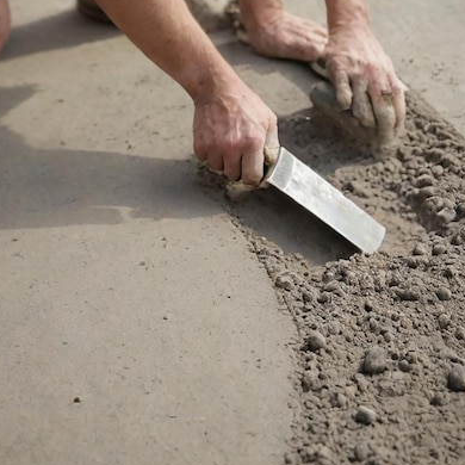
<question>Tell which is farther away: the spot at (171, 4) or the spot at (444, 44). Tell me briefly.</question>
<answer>That's the spot at (444, 44).</answer>
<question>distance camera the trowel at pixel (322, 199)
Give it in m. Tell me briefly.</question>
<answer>It's roughly 1.26 metres from the lens.</answer>
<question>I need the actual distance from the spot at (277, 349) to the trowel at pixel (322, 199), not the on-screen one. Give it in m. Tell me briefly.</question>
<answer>Close to 0.18 metres.</answer>
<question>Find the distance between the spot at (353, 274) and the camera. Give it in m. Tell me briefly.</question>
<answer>The camera is 1.21 metres from the spot at (353, 274).</answer>
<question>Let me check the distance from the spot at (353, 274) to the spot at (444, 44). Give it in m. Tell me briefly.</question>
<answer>roughly 0.40 metres</answer>
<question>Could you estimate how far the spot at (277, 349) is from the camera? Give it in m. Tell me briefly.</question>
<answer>The camera is 1.16 metres from the spot at (277, 349).</answer>
